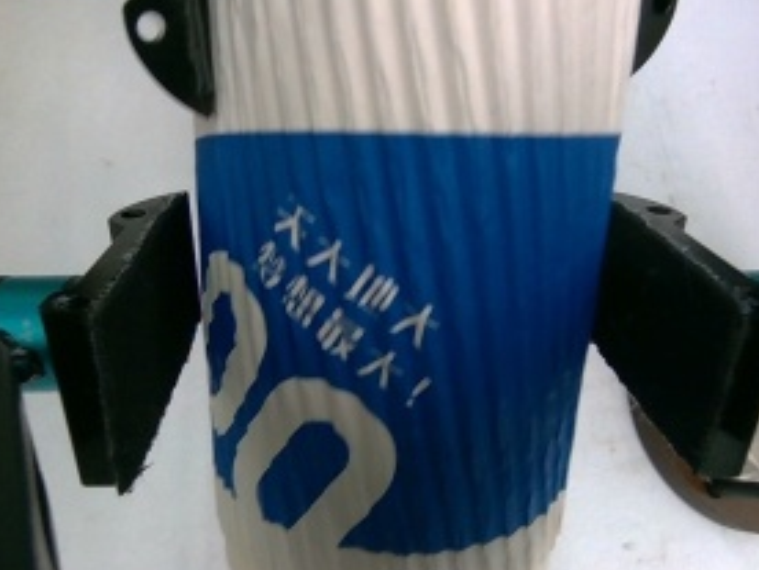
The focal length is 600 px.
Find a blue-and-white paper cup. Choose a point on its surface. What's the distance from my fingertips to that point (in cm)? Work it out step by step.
Where the fingertips would meet: at (388, 298), depth ≈ 11.2 cm
Blue-and-white paper cup: at (424, 50), depth ≈ 5.8 cm
Forward = object depth - fingertip depth = 5.8 - 11.2 = -5.4 cm
Right of the fingertips ≈ -0.1 cm
Down from the fingertips ≈ -2.7 cm
Total distance = √(forward² + right² + down²) = √((-5.4)² + (-0.1)² + (-2.7)²) = 6.0 cm
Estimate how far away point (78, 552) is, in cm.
17.8
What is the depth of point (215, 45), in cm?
7.0
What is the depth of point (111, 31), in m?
0.233
